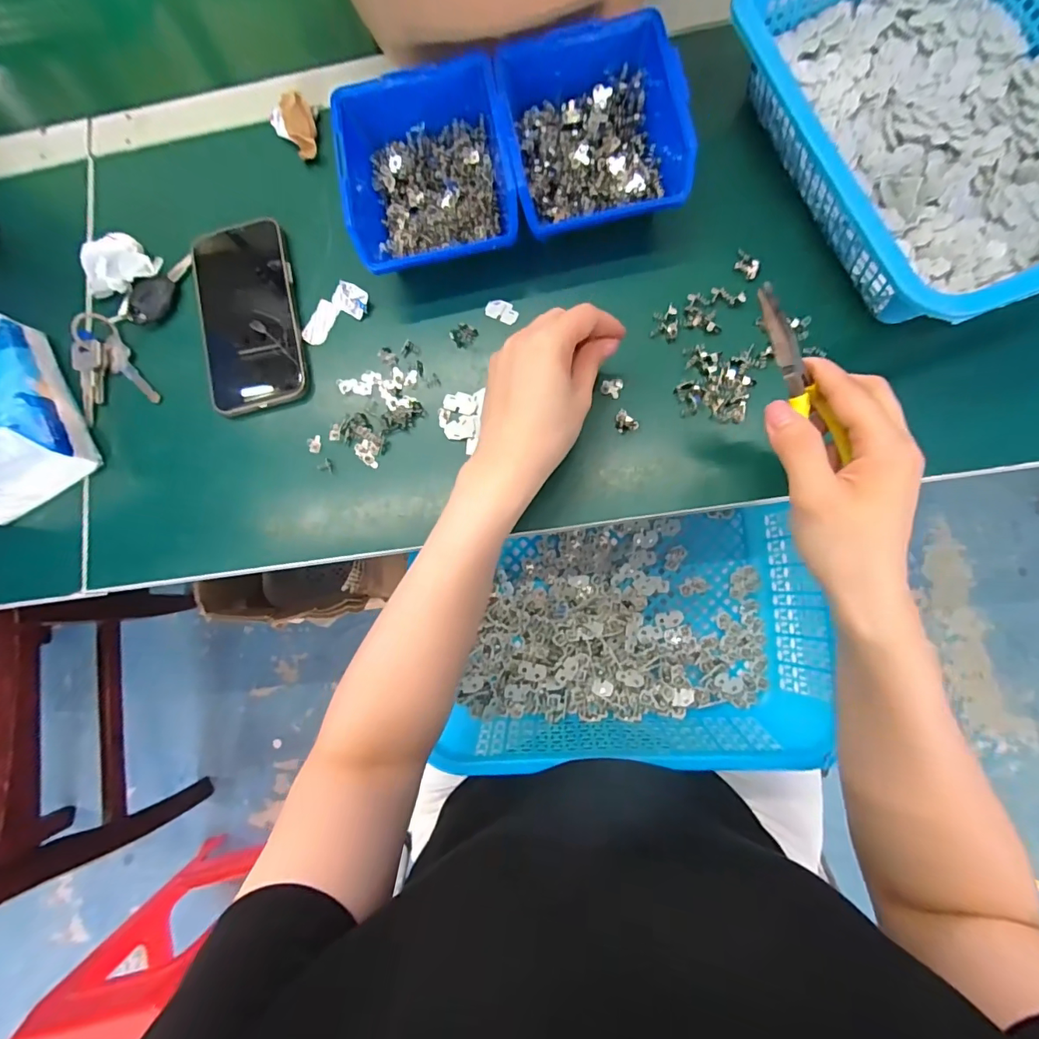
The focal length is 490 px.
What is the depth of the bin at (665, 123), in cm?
36.5
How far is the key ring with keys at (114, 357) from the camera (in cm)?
39.8
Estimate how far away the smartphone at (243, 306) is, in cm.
39.4
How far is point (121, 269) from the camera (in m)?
0.389
